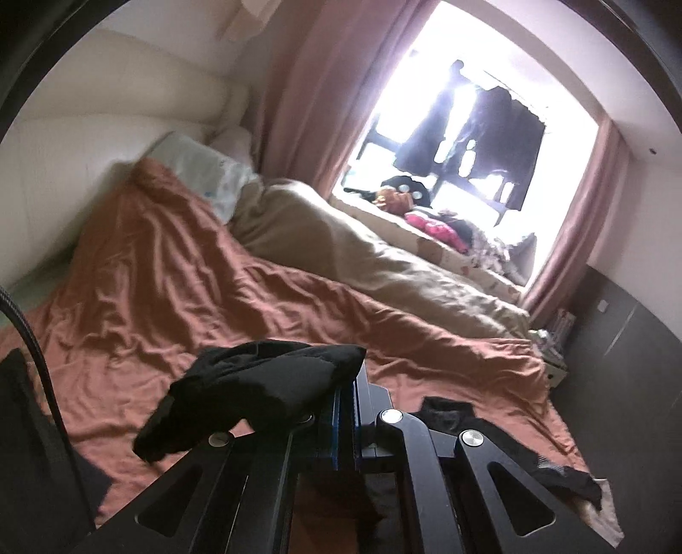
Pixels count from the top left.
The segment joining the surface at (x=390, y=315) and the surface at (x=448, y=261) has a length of 1.0 metres.
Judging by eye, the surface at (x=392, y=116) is 1.7 metres from the camera.
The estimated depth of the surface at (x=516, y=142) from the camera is 1.4 metres.
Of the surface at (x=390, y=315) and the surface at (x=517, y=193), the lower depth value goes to the surface at (x=390, y=315).
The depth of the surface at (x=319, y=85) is 1.0 metres.
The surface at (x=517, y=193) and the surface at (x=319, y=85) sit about 1.6 metres from each other.
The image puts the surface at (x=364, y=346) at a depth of 0.7 metres.
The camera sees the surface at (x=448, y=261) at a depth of 1.5 metres.
